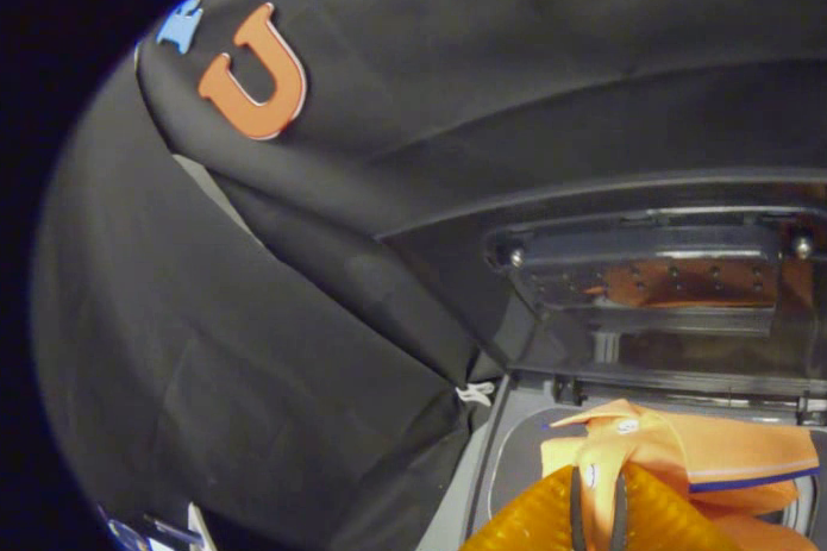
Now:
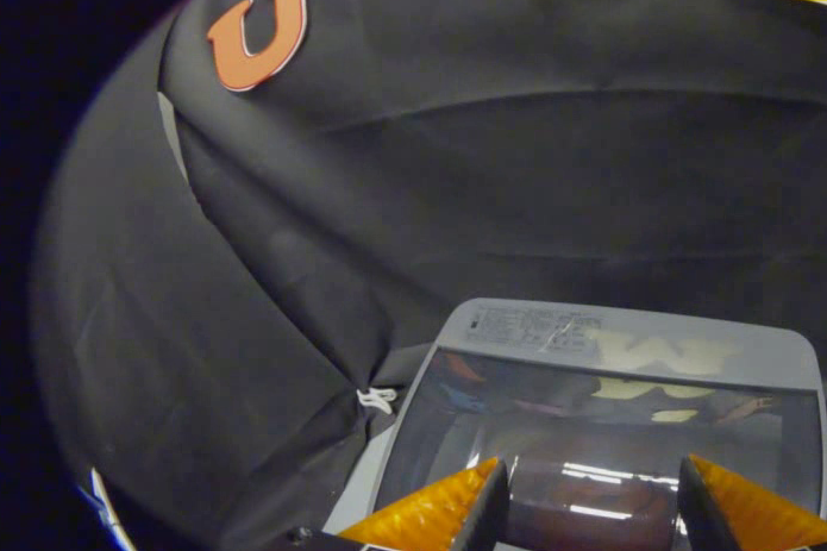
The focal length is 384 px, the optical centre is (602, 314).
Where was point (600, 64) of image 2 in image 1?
[621, 52]
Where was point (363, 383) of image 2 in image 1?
[461, 381]
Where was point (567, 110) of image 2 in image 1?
[602, 104]
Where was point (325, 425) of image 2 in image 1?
[429, 424]
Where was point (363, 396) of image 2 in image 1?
[462, 393]
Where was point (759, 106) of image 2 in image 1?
[801, 70]
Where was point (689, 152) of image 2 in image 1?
[741, 128]
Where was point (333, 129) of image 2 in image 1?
[373, 159]
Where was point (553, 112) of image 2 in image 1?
[589, 108]
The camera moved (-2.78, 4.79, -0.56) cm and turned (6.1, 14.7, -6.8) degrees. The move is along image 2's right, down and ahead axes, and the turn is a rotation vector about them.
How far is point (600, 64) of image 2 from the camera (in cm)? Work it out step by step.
Match in image 1: (621, 52)
Lens distortion: too large to triangulate
Depth by eye ≈ 36.9 cm
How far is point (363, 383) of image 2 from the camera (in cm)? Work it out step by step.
Match in image 1: (461, 381)
Lens distortion: too large to triangulate
Depth by eye ≈ 100.2 cm
